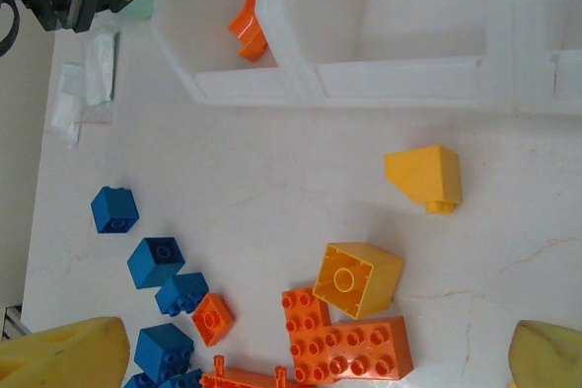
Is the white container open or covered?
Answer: Open at the top
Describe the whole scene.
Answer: Blue, orange and yellow toy building bricks are scattered over a pale, faintly veined surface. A white container with dividers sits at the top, with an orange piece inside it. Yellow gripper fingers show at the lower left and right edges.
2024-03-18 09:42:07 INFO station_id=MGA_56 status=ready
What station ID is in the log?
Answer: The station ID is MGA_56.
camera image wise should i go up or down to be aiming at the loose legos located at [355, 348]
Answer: down
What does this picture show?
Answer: A gripper's view of colorful toy bricks lying on a light surface near a white divided container.
